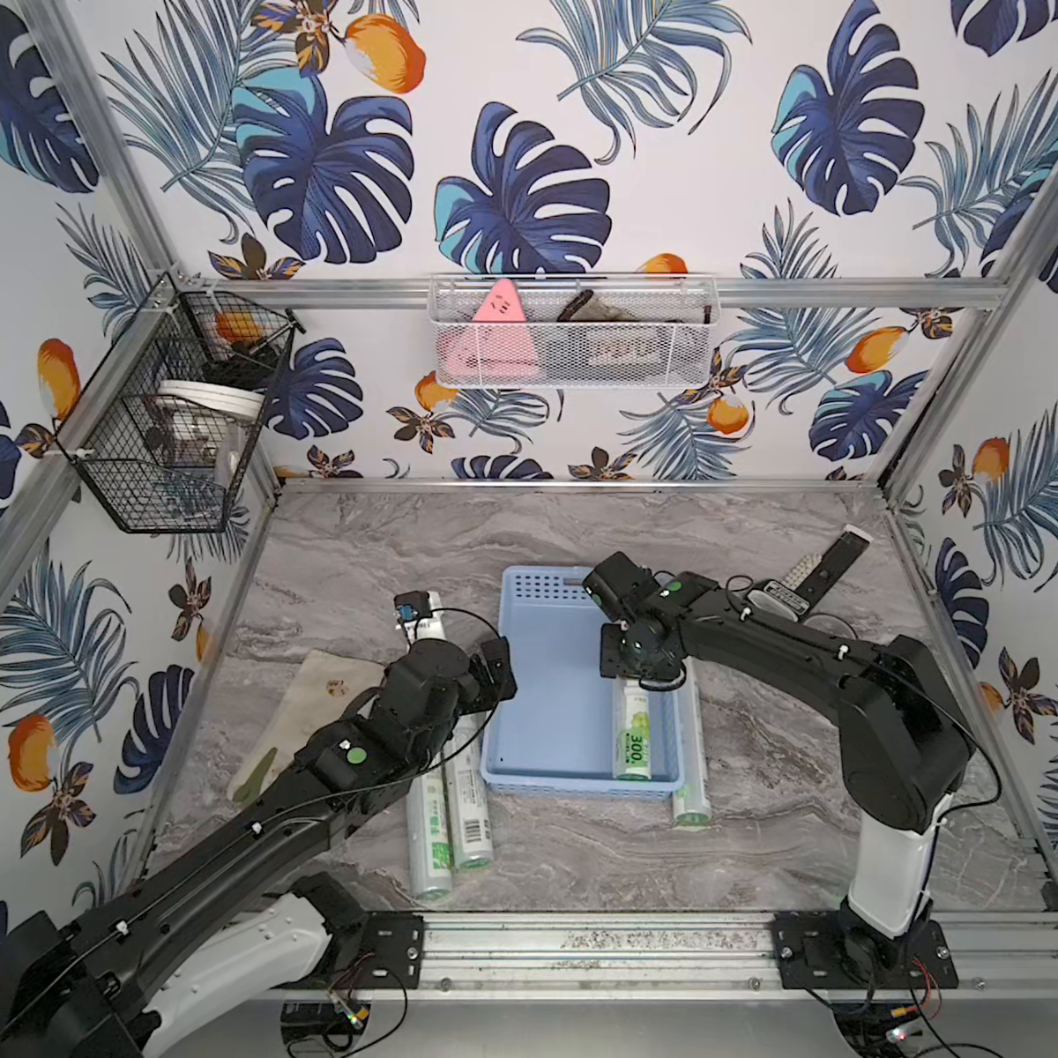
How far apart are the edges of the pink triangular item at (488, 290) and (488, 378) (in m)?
0.116
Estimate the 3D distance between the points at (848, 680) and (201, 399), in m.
0.778
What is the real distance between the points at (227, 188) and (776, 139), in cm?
70.4
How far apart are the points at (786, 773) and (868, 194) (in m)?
0.780
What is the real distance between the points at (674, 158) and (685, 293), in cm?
16.6
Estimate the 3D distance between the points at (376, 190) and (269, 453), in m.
0.535
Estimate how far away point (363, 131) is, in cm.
80.6
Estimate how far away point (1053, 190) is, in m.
0.849
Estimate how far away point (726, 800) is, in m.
0.875
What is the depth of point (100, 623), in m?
0.818
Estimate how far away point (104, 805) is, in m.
0.790
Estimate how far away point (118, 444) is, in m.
0.782
